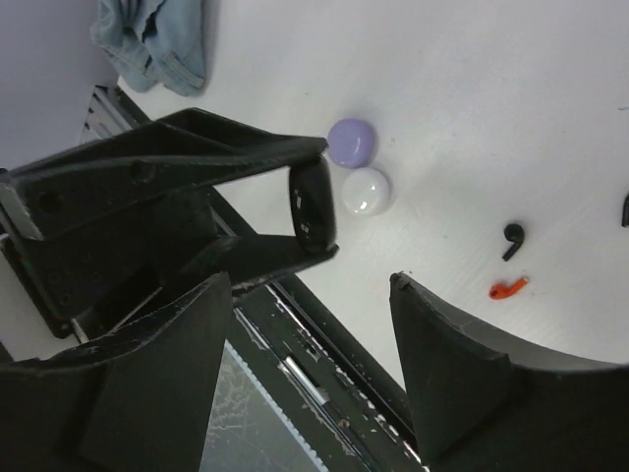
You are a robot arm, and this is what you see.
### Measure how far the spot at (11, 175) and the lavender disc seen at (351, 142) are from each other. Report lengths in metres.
~0.294 m

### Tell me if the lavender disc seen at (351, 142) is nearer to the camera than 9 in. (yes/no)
no

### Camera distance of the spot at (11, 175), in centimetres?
It's 12.6 cm away.

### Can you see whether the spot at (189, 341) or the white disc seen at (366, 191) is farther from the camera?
Farther: the white disc seen at (366, 191)

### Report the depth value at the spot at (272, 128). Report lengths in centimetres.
It's roughly 45.2 cm from the lens.

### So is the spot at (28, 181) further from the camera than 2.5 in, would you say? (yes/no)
yes

